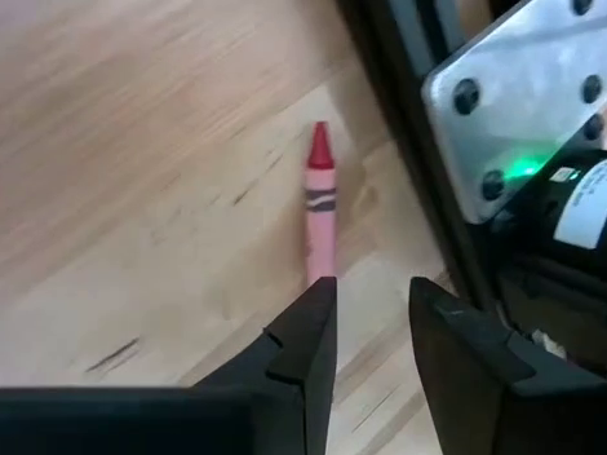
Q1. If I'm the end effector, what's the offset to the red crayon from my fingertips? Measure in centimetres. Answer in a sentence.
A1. In gripper coordinates, the offset from the fingertips to the red crayon is 1.7 centimetres to the left, 3.2 centimetres up and 2.3 centimetres forward.

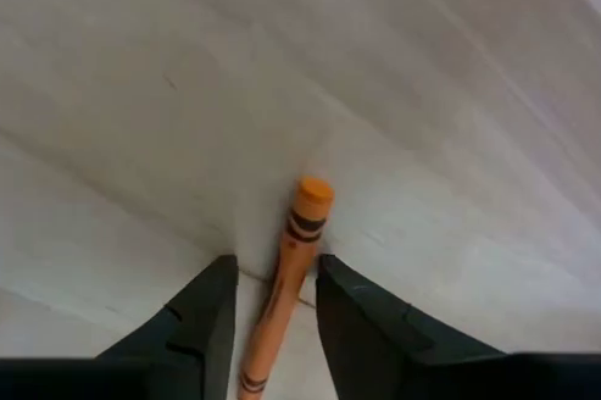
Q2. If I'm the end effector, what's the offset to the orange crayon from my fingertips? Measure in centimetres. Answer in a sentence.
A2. In gripper coordinates, the offset from the fingertips to the orange crayon is 0.6 centimetres to the right, 2.5 centimetres up and 0.7 centimetres back.

